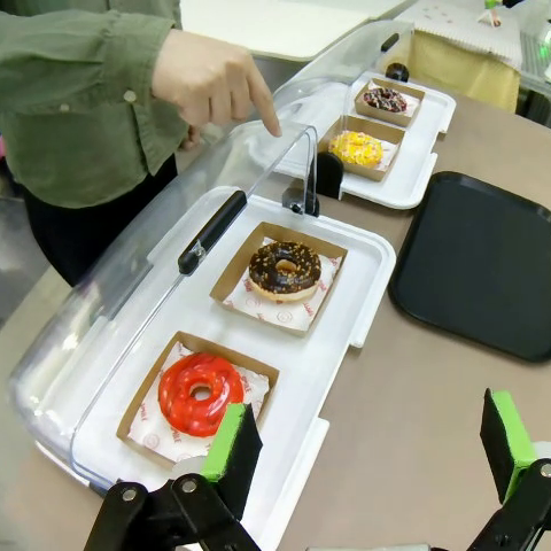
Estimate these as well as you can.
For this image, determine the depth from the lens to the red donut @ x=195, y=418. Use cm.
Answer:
38.5
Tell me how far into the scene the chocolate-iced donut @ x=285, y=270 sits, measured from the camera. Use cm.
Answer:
52.3
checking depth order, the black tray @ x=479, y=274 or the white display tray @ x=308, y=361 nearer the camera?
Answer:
white display tray
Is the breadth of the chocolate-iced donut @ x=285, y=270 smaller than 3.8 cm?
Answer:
No.
